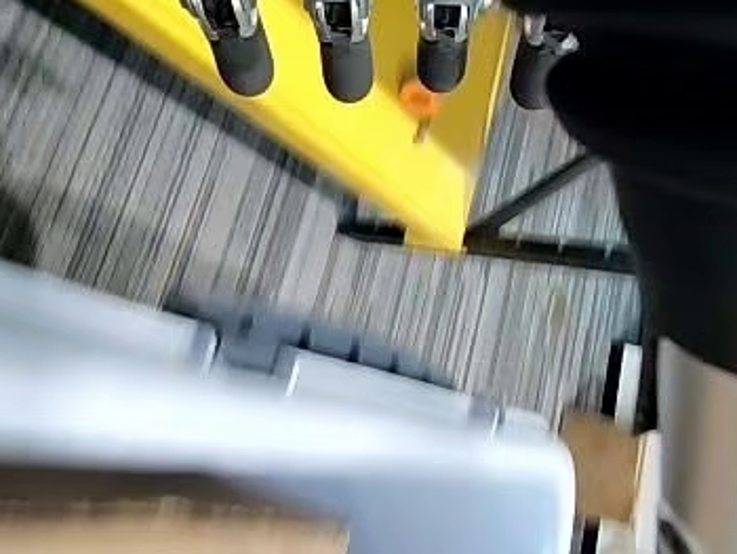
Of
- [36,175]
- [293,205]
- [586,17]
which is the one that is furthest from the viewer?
[293,205]

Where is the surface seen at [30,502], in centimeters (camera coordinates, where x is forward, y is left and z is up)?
(16.7, 8.2, -5.5)

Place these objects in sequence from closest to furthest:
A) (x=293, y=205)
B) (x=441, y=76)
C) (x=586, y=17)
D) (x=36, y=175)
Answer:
(x=586, y=17)
(x=441, y=76)
(x=36, y=175)
(x=293, y=205)

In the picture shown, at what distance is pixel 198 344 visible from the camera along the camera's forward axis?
0.517ft

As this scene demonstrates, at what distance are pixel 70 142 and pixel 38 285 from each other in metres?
0.505

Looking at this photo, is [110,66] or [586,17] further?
[110,66]

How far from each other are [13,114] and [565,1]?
0.579 metres

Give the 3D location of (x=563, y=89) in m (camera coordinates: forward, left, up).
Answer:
(0.065, -0.020, 0.019)

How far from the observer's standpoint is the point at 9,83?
20.95 inches

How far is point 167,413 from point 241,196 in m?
0.608

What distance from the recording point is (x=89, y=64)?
22.88 inches

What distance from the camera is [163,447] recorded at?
140mm

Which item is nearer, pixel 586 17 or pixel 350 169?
pixel 586 17

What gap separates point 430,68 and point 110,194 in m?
0.491

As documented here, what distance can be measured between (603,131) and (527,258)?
0.711 meters

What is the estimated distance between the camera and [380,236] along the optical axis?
855mm

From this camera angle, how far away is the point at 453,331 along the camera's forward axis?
3.598 feet

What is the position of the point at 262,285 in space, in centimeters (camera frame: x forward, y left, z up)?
(76.0, 12.1, -1.0)

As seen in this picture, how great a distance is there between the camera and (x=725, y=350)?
62mm

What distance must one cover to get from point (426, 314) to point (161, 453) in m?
0.901

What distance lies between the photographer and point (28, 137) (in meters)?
0.547

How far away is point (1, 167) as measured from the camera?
533 millimetres

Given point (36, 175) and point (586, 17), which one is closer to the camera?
point (586, 17)
